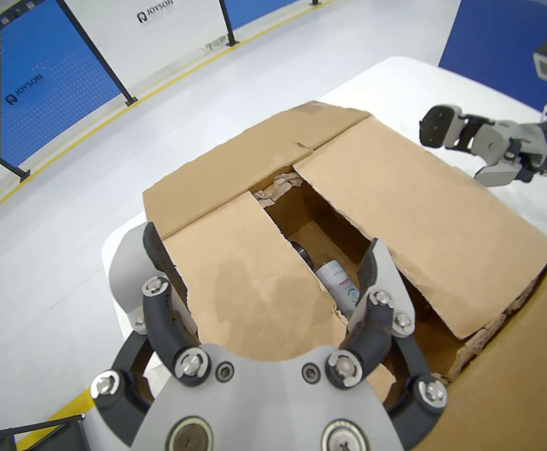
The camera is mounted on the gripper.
Tell me the distance from the viewpoint to the white bottle at (337, 284).
a) 0.139 meters
b) 0.275 meters
c) 0.195 meters
d) 0.098 meters
b
which one is more distant the box at (406, 205) or the spot at (80, 335)
a) the box at (406, 205)
b) the spot at (80, 335)
b
Find out if the spot at (413, 122) is farther than 0.98 meters from the camera
a) Yes
b) No
b
Camera distance of the spot at (142, 151)?
a) 1.117 meters
b) 1.743 meters
c) 0.459 meters
d) 0.716 meters
b
So how far away from us is the spot at (332, 253) in this picture?
a) 0.236 meters
b) 0.336 meters
b
1 meter — is the spot at (63, 146) closer than that to the camera?
a) Yes
b) No
b
